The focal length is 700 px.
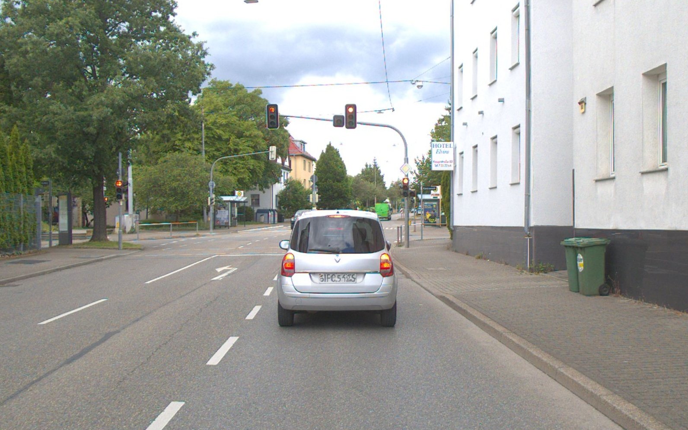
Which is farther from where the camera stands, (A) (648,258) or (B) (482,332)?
(A) (648,258)

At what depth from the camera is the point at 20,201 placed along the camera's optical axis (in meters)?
26.0

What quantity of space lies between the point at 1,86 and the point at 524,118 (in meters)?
26.8

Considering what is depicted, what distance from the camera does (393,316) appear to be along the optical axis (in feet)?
30.7

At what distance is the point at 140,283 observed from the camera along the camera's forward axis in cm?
1644

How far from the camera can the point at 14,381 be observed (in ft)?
21.4

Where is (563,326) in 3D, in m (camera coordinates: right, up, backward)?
(2.79, -1.35, -8.73)

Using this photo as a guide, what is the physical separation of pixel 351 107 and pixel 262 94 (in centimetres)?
4935

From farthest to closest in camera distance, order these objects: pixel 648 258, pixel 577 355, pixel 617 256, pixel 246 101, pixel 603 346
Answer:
1. pixel 246 101
2. pixel 617 256
3. pixel 648 258
4. pixel 603 346
5. pixel 577 355

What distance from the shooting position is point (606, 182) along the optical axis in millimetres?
12126

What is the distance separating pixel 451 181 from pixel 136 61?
628 inches

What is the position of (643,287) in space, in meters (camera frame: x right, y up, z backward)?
(4.70, -1.08, -10.77)

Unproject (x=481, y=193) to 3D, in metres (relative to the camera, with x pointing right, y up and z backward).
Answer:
(4.33, 0.63, -21.75)

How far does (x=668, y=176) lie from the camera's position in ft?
32.9

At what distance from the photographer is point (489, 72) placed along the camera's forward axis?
821 inches

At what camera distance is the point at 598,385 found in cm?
582

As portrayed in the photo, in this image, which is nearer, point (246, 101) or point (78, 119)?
point (78, 119)

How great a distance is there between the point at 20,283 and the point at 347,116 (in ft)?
54.1

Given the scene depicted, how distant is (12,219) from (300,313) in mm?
18929

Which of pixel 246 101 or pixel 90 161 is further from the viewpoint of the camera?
pixel 246 101

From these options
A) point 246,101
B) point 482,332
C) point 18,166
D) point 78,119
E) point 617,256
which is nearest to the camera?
point 482,332

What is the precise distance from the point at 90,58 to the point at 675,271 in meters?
30.6

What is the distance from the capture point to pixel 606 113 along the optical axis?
12.5 metres
